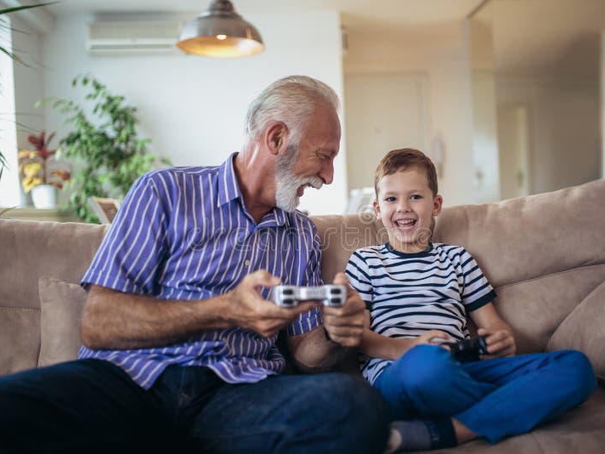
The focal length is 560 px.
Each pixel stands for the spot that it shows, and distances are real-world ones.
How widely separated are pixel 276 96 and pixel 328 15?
4.44m

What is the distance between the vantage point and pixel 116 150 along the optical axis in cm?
498

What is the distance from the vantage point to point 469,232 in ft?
5.54

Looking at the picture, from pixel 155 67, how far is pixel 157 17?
51cm

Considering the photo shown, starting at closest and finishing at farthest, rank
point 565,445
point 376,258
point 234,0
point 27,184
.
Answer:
point 565,445 < point 376,258 < point 27,184 < point 234,0

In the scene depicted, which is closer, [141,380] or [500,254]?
[141,380]

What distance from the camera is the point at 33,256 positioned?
61.2 inches

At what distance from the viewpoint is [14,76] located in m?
4.72

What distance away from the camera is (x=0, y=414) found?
0.86 m

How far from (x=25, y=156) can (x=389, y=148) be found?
3.90 metres

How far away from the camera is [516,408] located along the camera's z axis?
1151 millimetres

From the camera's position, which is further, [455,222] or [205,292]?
[455,222]

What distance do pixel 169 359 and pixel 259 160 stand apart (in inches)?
21.8

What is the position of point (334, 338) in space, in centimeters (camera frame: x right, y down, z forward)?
(7, 24, 122)

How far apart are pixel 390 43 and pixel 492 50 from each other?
1430mm

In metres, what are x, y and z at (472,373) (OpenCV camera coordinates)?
(0.39, 0.34, 1.28)

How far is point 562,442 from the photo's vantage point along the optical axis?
1.11m

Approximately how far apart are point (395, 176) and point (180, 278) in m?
0.72

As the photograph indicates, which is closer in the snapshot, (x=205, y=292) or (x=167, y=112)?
(x=205, y=292)

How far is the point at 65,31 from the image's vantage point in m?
5.41

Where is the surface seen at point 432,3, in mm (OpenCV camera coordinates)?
(1253, -2142, 5348)

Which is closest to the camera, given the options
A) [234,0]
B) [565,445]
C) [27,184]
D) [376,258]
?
[565,445]

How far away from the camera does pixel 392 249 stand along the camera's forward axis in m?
1.65
